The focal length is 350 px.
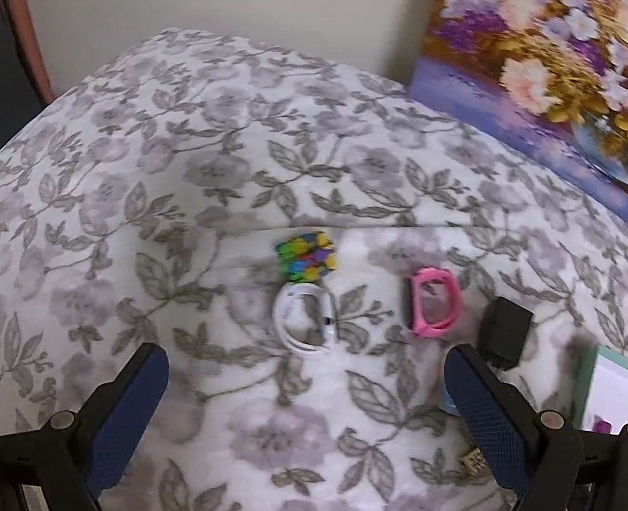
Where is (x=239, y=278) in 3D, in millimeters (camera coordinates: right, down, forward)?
(-63, 20, 294)

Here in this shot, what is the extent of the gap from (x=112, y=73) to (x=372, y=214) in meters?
0.495

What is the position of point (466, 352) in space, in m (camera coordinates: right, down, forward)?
(0.050, 0.032, 0.104)

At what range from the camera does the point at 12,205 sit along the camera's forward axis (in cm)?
31.7

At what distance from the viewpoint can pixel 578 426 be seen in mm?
214

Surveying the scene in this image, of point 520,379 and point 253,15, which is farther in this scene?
point 253,15

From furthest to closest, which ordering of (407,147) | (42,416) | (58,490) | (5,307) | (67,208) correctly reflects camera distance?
(407,147), (67,208), (5,307), (42,416), (58,490)

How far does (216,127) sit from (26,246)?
0.269m

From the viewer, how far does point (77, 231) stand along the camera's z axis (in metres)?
0.306

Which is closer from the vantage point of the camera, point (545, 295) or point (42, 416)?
point (42, 416)

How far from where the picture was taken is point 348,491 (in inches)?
8.42

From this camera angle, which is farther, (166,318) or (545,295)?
(545,295)

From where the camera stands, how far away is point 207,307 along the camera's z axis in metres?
0.279

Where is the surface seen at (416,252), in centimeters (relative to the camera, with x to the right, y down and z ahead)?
(9.7, -0.2, 32.1)

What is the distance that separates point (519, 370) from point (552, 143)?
0.315m

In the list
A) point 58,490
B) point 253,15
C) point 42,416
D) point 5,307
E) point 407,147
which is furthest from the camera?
point 253,15

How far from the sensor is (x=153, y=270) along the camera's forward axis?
29.1 cm

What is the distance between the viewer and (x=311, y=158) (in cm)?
37.4

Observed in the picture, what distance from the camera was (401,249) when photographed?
1.047 feet

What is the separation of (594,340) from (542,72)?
1.066ft

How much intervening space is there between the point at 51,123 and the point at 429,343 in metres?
0.583

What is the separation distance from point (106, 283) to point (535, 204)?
0.483m

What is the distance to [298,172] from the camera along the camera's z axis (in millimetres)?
362
